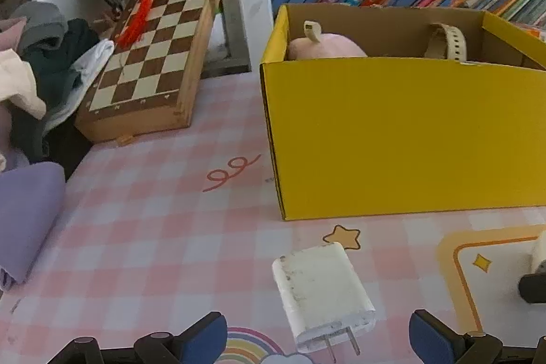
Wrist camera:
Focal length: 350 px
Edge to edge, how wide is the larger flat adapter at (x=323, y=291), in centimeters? Approximately 4.2 centimeters
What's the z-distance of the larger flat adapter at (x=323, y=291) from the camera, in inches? Approximately 7.0 inches
